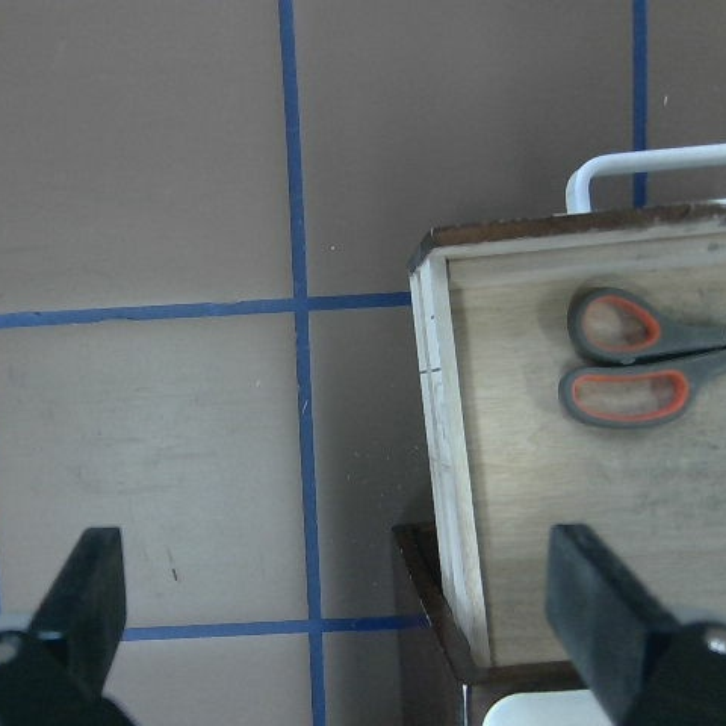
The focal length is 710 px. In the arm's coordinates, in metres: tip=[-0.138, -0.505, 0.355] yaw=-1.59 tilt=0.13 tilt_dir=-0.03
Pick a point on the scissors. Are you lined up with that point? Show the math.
Scissors: at (657, 359)
Where the gripper would land: (312, 378)
Gap right in the image ≈ 0.189 m
Gap up in the image ≈ 0.021 m
Image right, in the arm's axes = (cos(yaw), sin(yaw)) = (cos(-1.59), sin(-1.59)) = (-0.019, -1.000)
Image up, in the arm's axes = (-sin(yaw), cos(yaw)) = (1.000, -0.019)
Move = gap right × image right + gap up × image up = 0.189 × (-0.019, -1.000) + 0.021 × (1.000, -0.019) = (0.017, -0.189) m
Goal = tip + move = (-0.138, -0.505) + (0.017, -0.189) = (-0.121, -0.694) m
Distance to move = √(0.017² + (-0.189)²) = 0.190 m
Lined up (within 0.02 m)? 0.190 ≥ 0.02, so no
